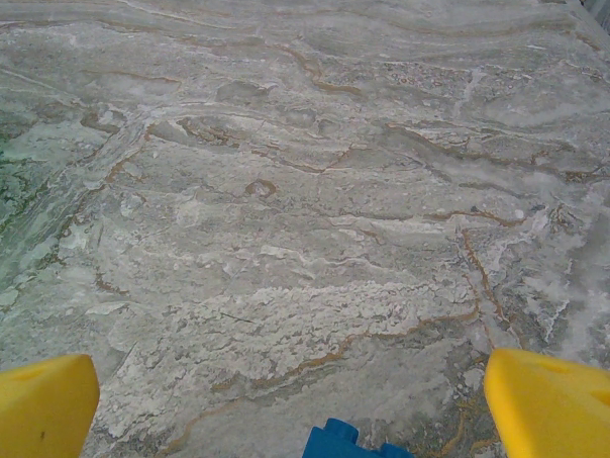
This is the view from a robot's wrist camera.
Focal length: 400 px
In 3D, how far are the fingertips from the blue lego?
0.029 m
